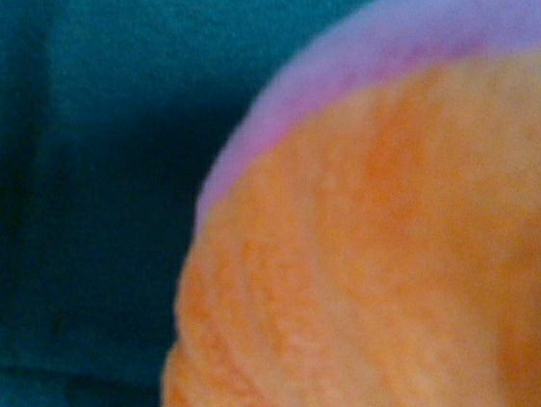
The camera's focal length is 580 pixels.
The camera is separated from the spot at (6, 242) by 6.0 inches.
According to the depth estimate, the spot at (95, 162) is 6.0 inches from the camera.
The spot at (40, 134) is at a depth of 6.0 inches.
